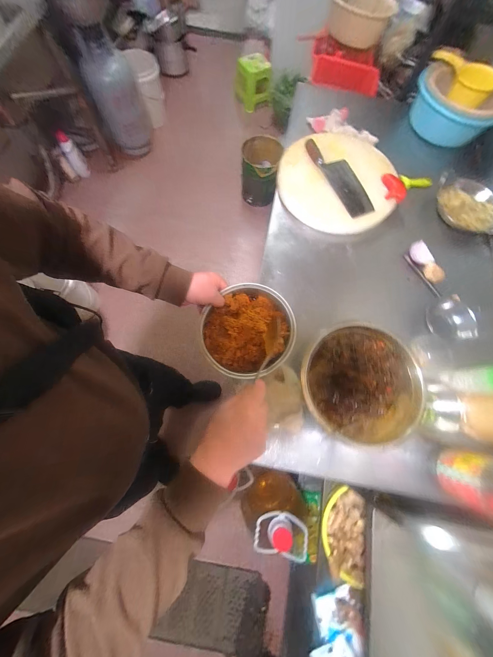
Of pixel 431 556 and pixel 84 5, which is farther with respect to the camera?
pixel 84 5

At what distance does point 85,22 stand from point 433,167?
202.5 cm

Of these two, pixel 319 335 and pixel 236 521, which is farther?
pixel 236 521

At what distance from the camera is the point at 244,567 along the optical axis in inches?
43.82

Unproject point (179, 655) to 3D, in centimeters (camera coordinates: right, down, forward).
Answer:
(-34.5, 167.3, 113.4)

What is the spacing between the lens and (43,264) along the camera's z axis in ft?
1.153

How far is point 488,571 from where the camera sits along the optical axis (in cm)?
54.0

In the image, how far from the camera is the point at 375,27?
117.4cm

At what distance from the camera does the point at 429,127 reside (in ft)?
2.890

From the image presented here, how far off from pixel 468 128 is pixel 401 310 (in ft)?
2.605

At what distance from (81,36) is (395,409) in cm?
247.2

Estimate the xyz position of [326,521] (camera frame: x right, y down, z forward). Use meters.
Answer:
(0.261, 0.628, 0.723)

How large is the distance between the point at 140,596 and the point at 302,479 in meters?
1.030

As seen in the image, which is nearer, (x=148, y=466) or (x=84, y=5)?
(x=148, y=466)

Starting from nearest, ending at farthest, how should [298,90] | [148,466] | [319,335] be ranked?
[319,335] < [148,466] < [298,90]

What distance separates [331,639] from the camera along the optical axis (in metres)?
0.662

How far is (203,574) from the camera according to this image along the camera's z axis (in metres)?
1.107

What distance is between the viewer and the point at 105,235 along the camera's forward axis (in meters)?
0.371

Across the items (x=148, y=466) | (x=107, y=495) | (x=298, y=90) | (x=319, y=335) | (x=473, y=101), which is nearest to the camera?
(x=107, y=495)

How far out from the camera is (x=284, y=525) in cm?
76.3

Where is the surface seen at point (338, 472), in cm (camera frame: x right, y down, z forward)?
(22.7, 35.5, 54.8)

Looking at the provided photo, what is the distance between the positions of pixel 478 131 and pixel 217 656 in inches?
100.90

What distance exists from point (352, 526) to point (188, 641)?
1092 millimetres
